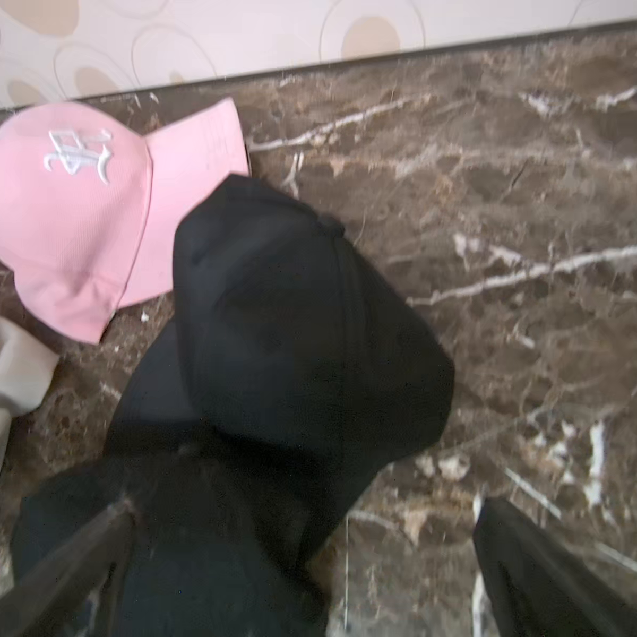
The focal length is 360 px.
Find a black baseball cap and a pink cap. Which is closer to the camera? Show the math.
Black baseball cap: at (294, 361), depth ~ 16.1 cm
Pink cap: at (82, 193), depth ~ 25.3 cm
Compare the depths: 16.1 < 25.3
Answer: black baseball cap
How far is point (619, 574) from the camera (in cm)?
17.0
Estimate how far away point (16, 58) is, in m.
0.430
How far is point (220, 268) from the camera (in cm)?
18.0
